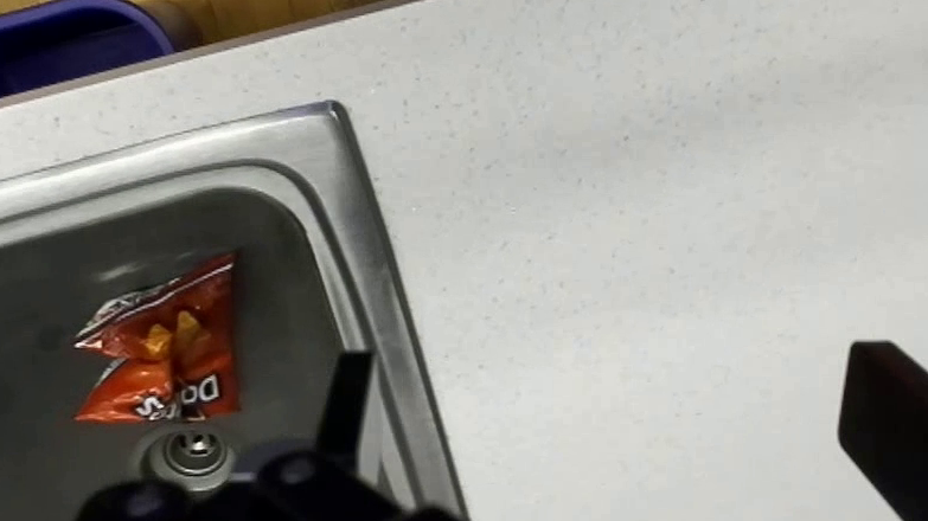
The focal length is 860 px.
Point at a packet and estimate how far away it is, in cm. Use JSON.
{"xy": [162, 328], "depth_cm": 63.7}
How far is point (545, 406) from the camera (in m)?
0.65
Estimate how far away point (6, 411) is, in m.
0.71
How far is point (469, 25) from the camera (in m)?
0.52
